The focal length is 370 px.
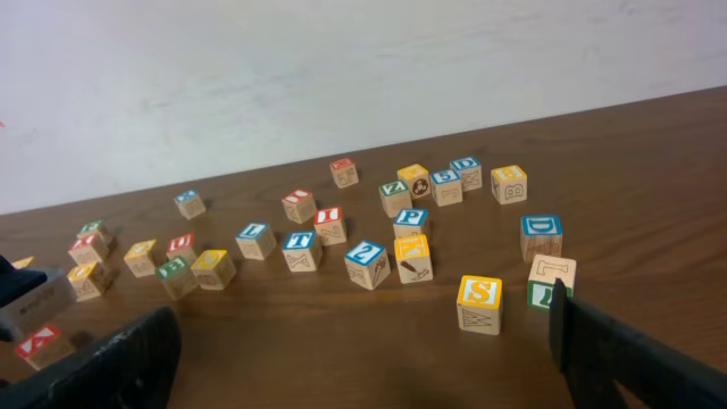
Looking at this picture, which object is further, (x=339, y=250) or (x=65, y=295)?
(x=339, y=250)

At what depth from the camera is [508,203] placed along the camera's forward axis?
40.8 cm

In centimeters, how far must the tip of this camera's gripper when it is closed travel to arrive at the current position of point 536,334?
22.3

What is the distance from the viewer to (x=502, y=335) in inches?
10.73

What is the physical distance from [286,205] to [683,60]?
599mm

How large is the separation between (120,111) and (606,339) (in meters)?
0.729

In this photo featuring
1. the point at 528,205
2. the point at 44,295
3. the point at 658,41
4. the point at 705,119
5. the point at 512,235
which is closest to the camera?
the point at 44,295

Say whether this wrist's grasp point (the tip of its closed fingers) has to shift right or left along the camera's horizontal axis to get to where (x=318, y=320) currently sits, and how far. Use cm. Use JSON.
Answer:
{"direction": "left", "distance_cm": 3.6}

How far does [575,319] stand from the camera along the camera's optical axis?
86 mm

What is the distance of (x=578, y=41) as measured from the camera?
20.54 inches

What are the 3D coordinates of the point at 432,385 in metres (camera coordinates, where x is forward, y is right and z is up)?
(0.251, 0.050, -0.125)

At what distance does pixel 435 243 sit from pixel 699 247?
0.217 meters

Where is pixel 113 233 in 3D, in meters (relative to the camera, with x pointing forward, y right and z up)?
(0.559, -0.377, -0.046)

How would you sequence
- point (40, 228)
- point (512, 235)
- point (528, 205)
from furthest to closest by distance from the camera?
point (40, 228) > point (528, 205) > point (512, 235)

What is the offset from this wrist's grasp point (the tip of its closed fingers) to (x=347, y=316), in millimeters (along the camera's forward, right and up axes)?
(227, -11, -64)

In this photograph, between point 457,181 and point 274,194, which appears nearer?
point 457,181

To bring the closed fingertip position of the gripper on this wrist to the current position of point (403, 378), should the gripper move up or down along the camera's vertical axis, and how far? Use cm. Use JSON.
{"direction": "down", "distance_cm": 9.0}

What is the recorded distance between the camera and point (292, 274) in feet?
1.267

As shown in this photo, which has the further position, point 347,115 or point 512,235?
point 347,115

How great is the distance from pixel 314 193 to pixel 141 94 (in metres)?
0.342

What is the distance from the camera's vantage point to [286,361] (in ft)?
0.966

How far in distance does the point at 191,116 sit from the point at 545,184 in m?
0.545

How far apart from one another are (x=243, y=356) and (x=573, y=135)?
19.46 inches

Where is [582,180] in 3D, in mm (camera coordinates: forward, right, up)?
(415, 252, 26)

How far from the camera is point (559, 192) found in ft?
1.331

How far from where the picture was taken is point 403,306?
0.316 m

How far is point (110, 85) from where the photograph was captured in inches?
23.38
